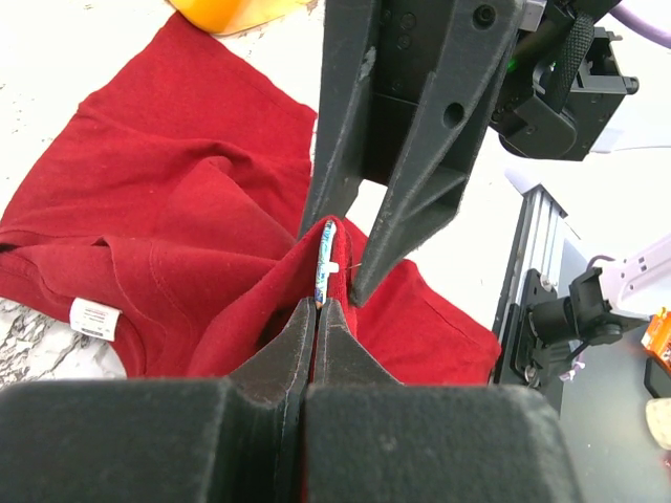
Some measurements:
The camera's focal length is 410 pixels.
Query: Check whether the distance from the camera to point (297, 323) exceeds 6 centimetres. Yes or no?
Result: Yes.
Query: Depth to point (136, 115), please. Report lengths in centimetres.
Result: Approximately 36.9 centimetres.
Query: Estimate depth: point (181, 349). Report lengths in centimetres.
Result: Approximately 26.2 centimetres.
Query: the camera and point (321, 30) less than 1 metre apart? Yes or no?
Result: Yes.
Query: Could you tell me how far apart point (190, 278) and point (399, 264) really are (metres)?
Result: Approximately 0.297 metres.
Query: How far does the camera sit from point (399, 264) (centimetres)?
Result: Approximately 48.5 centimetres.
